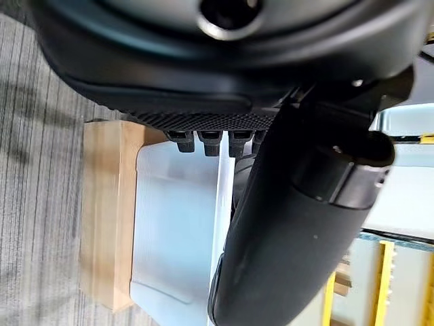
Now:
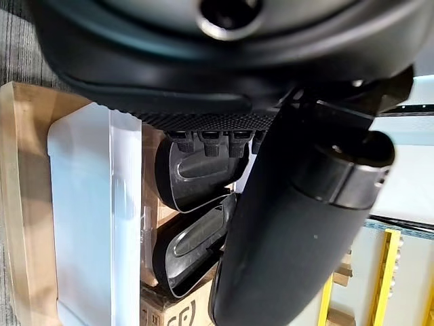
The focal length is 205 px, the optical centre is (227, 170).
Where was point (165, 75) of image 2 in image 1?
on the gripper
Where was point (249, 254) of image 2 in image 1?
on the gripper
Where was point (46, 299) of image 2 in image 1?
[126, 279]
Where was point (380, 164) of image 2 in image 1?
on the gripper
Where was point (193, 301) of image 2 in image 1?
hidden
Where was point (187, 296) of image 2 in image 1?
hidden
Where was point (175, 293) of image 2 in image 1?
hidden
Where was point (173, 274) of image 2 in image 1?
hidden
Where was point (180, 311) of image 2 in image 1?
hidden
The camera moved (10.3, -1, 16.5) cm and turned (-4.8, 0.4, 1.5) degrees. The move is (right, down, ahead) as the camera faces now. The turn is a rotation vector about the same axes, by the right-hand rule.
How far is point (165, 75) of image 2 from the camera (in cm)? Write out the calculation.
Same point in image 1: it moves with the camera, so can't triangulate
Estimated depth ≈ 5.3 cm
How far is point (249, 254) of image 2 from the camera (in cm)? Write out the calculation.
Same point in image 1: it moves with the camera, so can't triangulate
Estimated depth ≈ 8.3 cm
